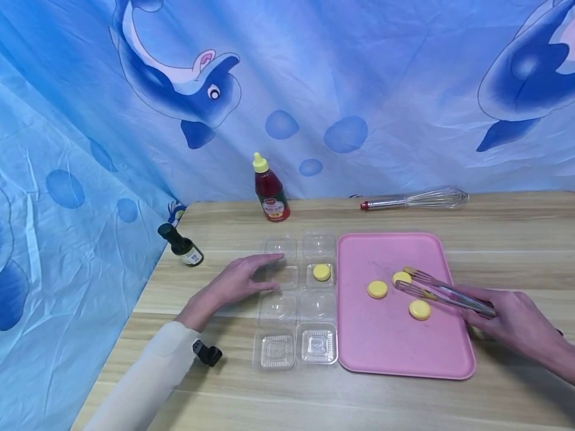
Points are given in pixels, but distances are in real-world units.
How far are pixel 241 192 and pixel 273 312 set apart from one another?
0.381 m

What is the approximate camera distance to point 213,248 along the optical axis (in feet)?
2.294

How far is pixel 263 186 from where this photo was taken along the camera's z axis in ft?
2.093

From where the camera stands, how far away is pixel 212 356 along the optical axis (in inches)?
18.52

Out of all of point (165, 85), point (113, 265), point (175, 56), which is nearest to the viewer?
point (175, 56)

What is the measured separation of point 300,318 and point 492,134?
0.528 meters

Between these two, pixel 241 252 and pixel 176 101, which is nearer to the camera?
pixel 176 101

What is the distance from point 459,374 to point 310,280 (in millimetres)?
304

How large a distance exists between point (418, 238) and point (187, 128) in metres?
0.569

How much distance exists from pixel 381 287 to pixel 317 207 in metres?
0.293

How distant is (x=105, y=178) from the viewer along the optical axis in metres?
0.573

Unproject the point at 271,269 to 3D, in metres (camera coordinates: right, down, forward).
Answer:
(-0.035, 0.134, 0.622)

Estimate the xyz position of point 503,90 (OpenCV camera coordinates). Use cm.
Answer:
(34.1, -21.9, 42.4)

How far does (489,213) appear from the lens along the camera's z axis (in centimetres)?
62.0

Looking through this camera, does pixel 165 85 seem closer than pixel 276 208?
Yes

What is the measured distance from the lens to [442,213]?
0.648 meters

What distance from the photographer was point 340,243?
63.1cm

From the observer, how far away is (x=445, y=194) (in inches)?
26.16

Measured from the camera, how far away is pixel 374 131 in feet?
1.794

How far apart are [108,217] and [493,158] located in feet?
2.603

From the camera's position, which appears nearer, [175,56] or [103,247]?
[175,56]

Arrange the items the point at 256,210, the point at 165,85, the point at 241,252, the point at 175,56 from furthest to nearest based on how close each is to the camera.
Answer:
1. the point at 256,210
2. the point at 241,252
3. the point at 165,85
4. the point at 175,56

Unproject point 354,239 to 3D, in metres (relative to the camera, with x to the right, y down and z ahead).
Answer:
(0.154, 0.061, 0.631)
